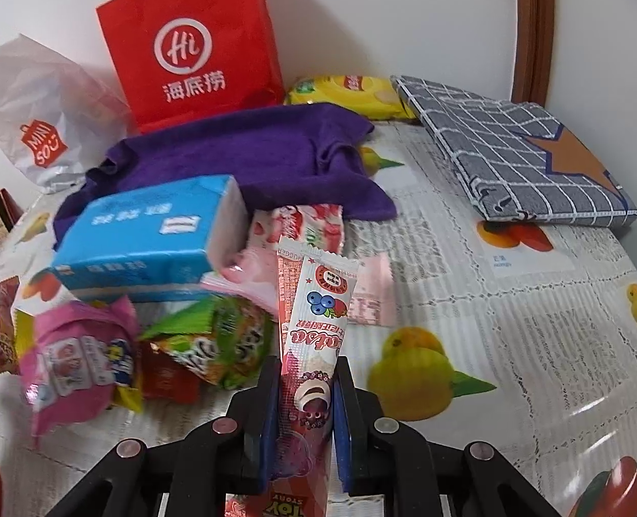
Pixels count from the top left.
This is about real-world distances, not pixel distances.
[INFO] the spot at x=378, y=179 to the spot at x=318, y=413 straight line: 25.8 cm
[INFO] the spot at x=433, y=128 depth: 31.3 cm
[INFO] dist the spot at x=433, y=128 to the spot at x=234, y=349: 30.3 cm
[INFO] the spot at x=222, y=115 observed depth: 39.8 cm
[INFO] Euclidean distance the spot at x=222, y=115 to the spot at x=366, y=477: 44.9 cm
[INFO] camera depth of the spot at x=234, y=349: 15.4 cm
